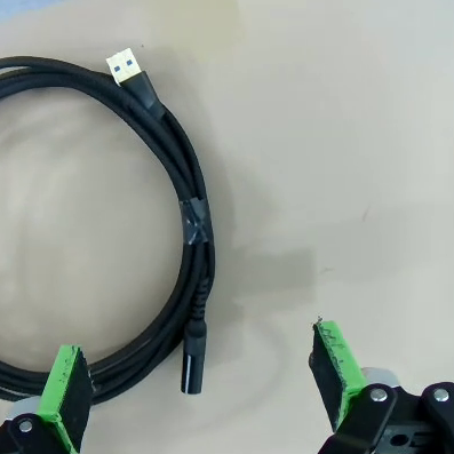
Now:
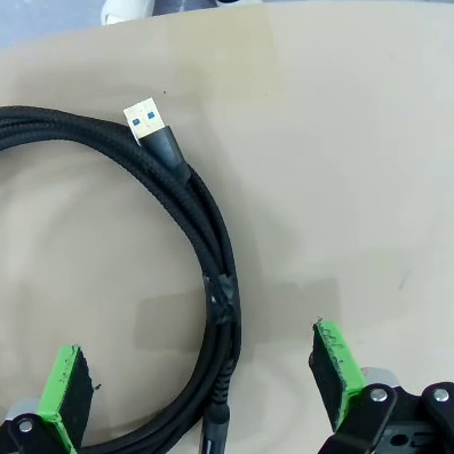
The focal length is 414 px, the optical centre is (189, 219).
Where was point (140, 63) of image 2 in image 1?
[121, 23]
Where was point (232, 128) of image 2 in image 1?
[202, 75]
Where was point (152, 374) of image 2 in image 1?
[137, 296]
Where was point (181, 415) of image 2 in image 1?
[162, 331]
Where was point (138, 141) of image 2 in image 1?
[119, 84]
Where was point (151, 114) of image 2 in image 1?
[129, 62]
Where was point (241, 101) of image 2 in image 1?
[210, 51]
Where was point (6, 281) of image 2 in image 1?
[7, 215]
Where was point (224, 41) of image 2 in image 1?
[194, 2]
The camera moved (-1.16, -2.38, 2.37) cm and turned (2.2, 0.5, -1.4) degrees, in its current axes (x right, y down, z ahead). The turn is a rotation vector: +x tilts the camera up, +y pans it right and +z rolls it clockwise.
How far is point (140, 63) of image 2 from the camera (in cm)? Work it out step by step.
Match in image 1: (121, 23)
Lens distortion: too large to triangulate
Depth ≈ 16.3 cm
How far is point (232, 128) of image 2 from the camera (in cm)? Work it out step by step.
Match in image 1: (202, 75)
Lens distortion: too large to triangulate
Depth ≈ 16.8 cm
